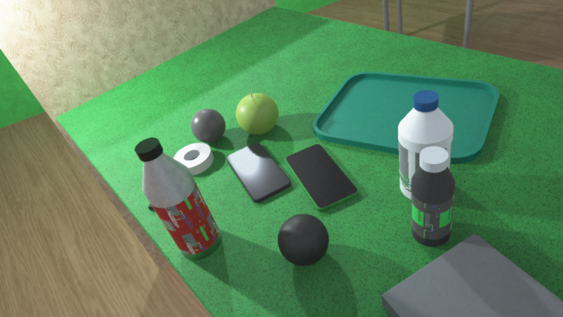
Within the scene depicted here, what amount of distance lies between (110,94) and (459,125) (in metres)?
0.86

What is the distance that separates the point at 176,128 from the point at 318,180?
1.238ft

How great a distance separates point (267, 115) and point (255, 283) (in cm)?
31.9

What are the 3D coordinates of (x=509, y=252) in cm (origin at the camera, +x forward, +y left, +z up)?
(47.4, -27.6, -11.4)

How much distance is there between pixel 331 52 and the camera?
0.97m

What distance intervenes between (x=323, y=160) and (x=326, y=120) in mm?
123

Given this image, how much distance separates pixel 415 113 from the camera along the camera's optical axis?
496mm

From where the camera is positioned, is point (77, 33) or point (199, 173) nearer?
point (199, 173)

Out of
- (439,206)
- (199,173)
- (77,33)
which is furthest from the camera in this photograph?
(77,33)

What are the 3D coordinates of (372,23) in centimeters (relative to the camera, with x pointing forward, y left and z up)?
(266.2, -60.7, 90.6)

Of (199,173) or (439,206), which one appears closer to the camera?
(439,206)

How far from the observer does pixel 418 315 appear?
1.364 feet

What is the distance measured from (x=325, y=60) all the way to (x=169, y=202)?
586 mm

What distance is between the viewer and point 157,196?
48.9cm

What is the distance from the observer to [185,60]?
3.697 ft

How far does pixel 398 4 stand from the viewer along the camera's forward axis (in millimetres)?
2284

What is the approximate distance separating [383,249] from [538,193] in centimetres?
22.5

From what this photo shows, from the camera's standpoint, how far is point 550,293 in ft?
1.32

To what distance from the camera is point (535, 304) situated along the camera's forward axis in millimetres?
398

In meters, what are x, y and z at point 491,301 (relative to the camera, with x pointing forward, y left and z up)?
(0.410, -0.220, -0.149)

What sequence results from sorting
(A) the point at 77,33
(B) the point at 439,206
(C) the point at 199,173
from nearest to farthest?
(B) the point at 439,206 < (C) the point at 199,173 < (A) the point at 77,33

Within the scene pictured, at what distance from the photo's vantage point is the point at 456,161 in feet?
1.97
